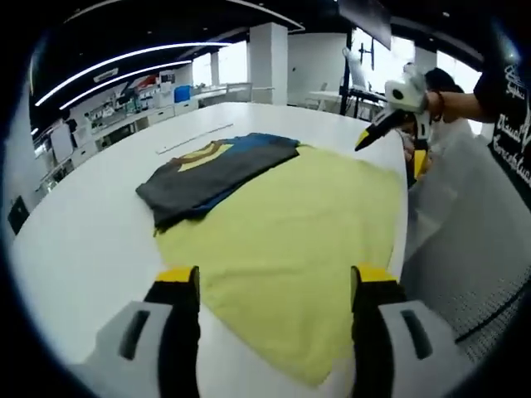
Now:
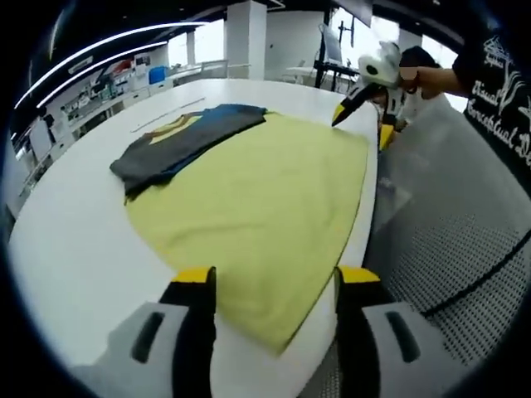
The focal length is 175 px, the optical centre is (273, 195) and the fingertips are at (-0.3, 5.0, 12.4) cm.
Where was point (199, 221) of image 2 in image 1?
[238, 265]
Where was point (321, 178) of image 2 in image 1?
[357, 221]
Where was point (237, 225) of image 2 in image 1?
[277, 271]
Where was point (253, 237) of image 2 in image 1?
[292, 283]
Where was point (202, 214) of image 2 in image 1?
[241, 257]
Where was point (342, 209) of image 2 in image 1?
[377, 253]
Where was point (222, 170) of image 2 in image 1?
[259, 209]
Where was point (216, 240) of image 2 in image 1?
[256, 284]
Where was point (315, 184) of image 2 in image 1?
[352, 227]
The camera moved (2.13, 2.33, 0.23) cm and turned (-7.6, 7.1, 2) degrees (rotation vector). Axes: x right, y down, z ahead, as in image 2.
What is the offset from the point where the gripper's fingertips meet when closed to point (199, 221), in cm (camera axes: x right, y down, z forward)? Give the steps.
In image 1: (238, 265)
Lens distortion: too large to triangulate
Depth ≈ 16.8 cm
Right of the camera ≈ -7.6 cm
Down from the camera ≈ 2.7 cm
Offset = (right, down, depth) − fingertips = (-7.6, 2.7, 16.8) − (-0.3, 5.0, 12.4) = (-7.3, -2.3, 4.4) cm
Would the fingertips close on that exact spot? no
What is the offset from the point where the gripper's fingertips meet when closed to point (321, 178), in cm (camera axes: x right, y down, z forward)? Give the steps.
In image 1: (357, 221)
Lens distortion: too large to triangulate
Depth ≈ 22.1 cm
Right of the camera ≈ 6.3 cm
Down from the camera ≈ -2.2 cm
Offset = (right, down, depth) − fingertips = (6.3, -2.2, 22.1) − (-0.3, 5.0, 12.4) = (6.6, -7.2, 9.7) cm
Would the fingertips close on that exact spot? no
